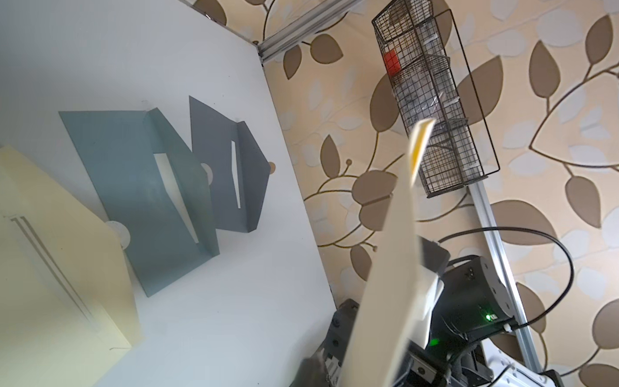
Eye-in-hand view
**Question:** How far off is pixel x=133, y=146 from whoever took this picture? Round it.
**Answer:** 41 centimeters

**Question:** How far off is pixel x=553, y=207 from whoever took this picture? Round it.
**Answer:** 58 centimeters

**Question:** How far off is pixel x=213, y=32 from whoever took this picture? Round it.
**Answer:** 65 centimeters

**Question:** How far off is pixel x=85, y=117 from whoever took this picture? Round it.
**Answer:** 37 centimeters

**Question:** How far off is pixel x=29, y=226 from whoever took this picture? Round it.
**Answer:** 30 centimeters

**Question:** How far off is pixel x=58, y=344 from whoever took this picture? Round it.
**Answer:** 29 centimeters

